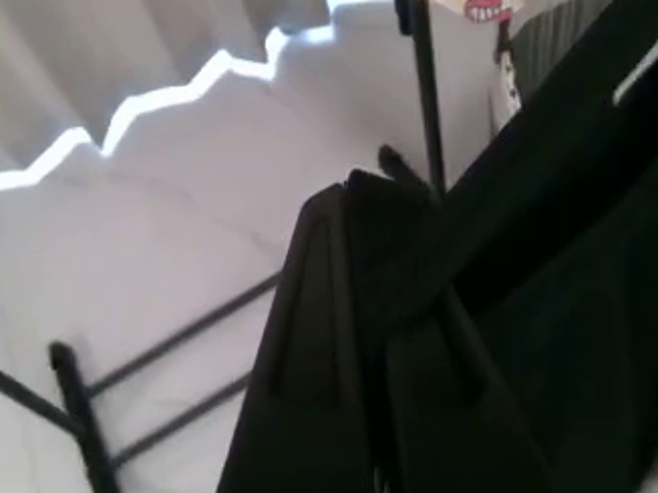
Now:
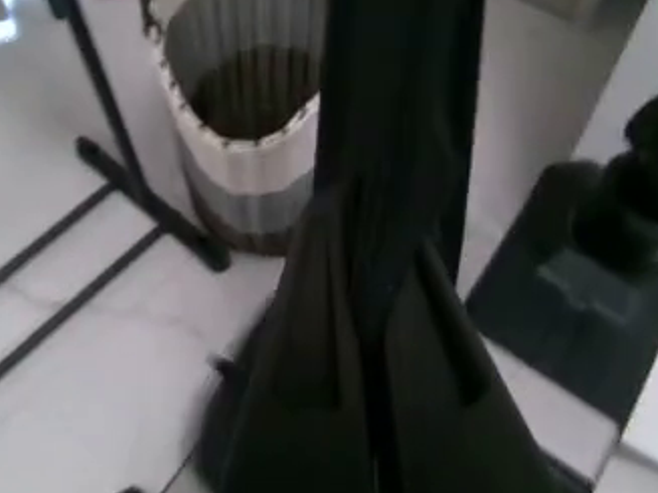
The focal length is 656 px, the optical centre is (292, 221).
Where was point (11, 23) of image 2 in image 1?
[330, 29]
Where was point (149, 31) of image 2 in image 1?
[501, 56]
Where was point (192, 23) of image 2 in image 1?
[529, 47]
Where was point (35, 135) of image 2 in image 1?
[339, 137]
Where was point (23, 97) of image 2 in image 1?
[332, 99]
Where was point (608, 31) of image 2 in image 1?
out of view
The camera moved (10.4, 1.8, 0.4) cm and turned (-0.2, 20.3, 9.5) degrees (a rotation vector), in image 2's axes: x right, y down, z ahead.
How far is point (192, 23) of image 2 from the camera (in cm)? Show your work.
Match in image 1: (529, 47)
Lens distortion: small
Without the rotation = (529, 47) rotated by (0.2, -20.3, -9.5) degrees = (258, 38)
Shift in x = 258 - 192 = 66 px
Pixels from centre = 258 - 292 = -34 px
Depth = (focal length * move right - pixels from centre * move ahead) / shift = (656 * 10.4 - (-34) * 0.4) / 66 = (6822.4 - (-13.6)) / 66 = 6836 / 66 = 103.6 cm
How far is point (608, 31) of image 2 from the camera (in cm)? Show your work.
Match in image 1: out of view, so can't triangulate
Estimated depth ≈ 138.2 cm
